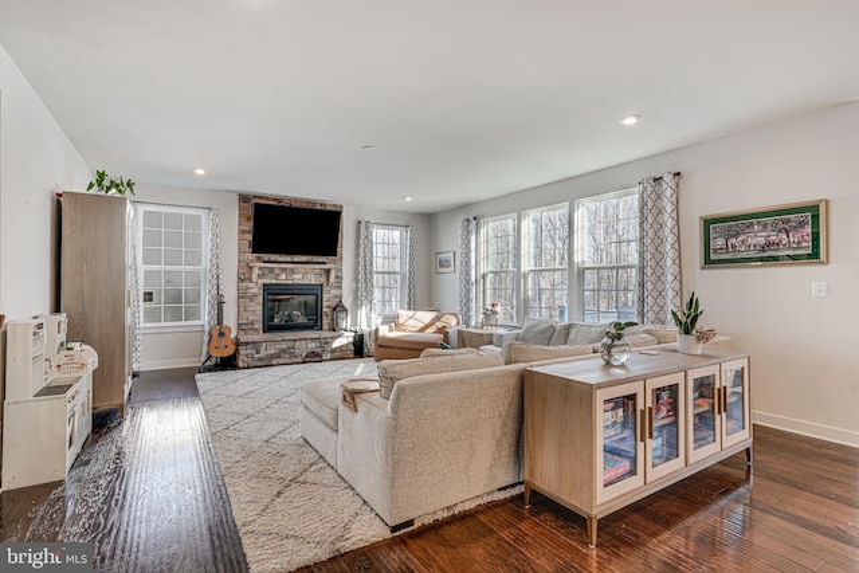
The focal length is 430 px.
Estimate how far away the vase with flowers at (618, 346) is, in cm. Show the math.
Edge pixels: (623, 321), (612, 366)
True span ≈ 26.4 cm
Apparent span = √((623 - 612)² + (366 - 321)²) = 46 px
Depth = focal length · true span / apparent span = 430 · 26.4 / 46 = 246.8 cm
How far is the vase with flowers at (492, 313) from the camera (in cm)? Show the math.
Edge pixels: (491, 302), (490, 328)
True span ≈ 37.5 cm
Apparent span = √((491 - 490)² + (328 - 302)²) = 26 px
Depth = focal length · true span / apparent span = 430 · 37.5 / 26 = 620.2 cm
